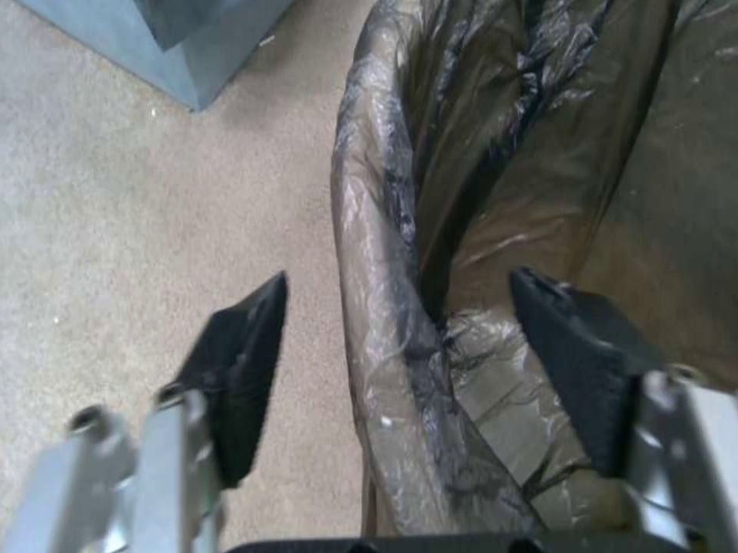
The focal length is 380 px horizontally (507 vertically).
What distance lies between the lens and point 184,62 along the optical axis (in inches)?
15.28

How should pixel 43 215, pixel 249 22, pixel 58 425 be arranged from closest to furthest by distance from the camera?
pixel 58 425
pixel 43 215
pixel 249 22

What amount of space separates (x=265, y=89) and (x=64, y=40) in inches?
9.74

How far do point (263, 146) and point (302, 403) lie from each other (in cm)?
22.6

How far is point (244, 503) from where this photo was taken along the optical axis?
0.302m

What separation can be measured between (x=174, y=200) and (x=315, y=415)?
22.7 cm

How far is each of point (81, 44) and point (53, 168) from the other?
5.71 inches

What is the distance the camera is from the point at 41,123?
405 mm

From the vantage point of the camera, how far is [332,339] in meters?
0.356

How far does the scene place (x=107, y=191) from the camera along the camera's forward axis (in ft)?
1.265

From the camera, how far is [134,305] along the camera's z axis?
0.348m

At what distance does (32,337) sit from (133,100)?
0.224 meters

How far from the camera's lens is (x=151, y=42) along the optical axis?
387mm

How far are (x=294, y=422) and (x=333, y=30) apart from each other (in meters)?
0.393

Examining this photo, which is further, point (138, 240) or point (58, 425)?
point (138, 240)

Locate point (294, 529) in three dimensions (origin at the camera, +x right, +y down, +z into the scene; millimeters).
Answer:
(-60, 153, 300)

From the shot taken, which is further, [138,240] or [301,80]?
[301,80]

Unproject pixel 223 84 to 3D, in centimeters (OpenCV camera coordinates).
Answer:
(-17.7, -17.5, 45.4)

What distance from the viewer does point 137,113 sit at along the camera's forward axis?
1.398 feet

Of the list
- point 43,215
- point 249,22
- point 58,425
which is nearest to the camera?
point 58,425

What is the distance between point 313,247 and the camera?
0.387m

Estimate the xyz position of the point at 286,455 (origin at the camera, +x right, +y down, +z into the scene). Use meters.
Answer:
(-0.070, 0.114, 0.317)

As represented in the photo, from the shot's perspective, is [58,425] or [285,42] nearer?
[58,425]
